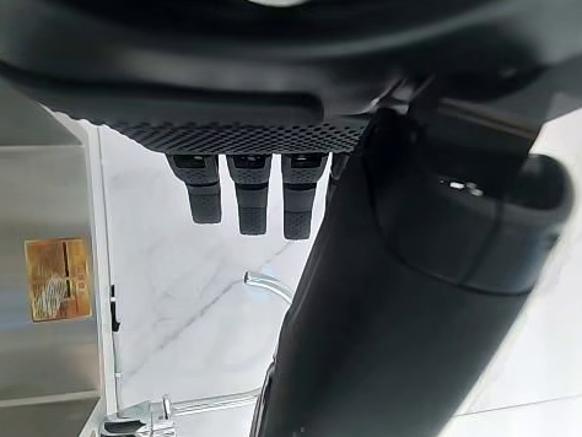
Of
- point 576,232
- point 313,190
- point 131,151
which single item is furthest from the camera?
point 576,232

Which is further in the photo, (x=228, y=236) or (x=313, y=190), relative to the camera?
(x=228, y=236)

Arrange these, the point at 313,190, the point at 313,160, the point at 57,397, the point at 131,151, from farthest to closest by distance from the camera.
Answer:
the point at 131,151 > the point at 57,397 > the point at 313,190 > the point at 313,160

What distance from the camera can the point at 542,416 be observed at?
2.363ft

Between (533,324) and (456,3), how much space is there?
0.828m

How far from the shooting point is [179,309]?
0.608 m

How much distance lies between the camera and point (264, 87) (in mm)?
55

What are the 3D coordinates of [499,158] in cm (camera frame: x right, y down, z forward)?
(2.9, -0.8, 5.2)

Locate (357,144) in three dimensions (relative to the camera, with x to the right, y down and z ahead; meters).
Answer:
(0.011, -0.012, 0.063)

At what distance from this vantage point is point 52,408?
1.463 feet

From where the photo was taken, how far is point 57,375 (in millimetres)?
465

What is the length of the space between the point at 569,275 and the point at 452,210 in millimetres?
852

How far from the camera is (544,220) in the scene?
5.2 centimetres

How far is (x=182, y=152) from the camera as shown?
11.0 centimetres

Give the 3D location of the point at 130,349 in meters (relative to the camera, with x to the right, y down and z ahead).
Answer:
(-0.258, 0.211, 0.585)

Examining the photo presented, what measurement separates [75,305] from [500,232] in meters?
0.536

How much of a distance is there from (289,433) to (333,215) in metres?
0.046

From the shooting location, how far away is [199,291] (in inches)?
24.28

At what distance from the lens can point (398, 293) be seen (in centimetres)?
5.7

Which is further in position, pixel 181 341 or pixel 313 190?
pixel 181 341

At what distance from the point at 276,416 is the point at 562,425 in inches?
36.09

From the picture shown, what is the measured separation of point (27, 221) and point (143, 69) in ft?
1.673

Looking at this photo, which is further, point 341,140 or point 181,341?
point 181,341
